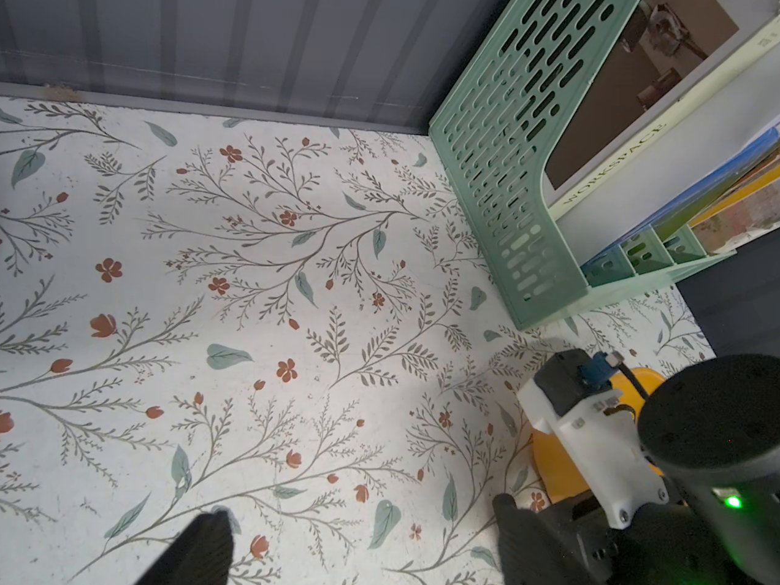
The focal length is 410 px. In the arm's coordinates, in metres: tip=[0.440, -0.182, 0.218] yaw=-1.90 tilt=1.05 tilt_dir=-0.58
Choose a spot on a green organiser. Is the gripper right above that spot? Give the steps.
Green organiser: pixel (501, 118)
Spot straight below the gripper: (235, 546)
Gap right in the picture ≈ 0.190 m
Gap up in the picture ≈ 0.341 m
Picture right, in the arm's axes = (cos(yaw), sin(yaw)) = (cos(-1.90), sin(-1.90)) = (-0.323, -0.946)
Picture up, in the arm's axes = (-sin(yaw), cos(yaw)) = (0.946, -0.323)
Move = gap right · picture right + gap up · picture up = 0.190 · (-0.323, -0.946) + 0.341 · (0.946, -0.323) = (0.261, -0.290) m
Target = tip + move = (0.440, -0.182) + (0.261, -0.290) = (0.701, -0.472) m
Length of the move = √(0.261² + (-0.290)²) = 0.390 m
Lined up (within 0.02 m)? 0.390 ≥ 0.02, so no
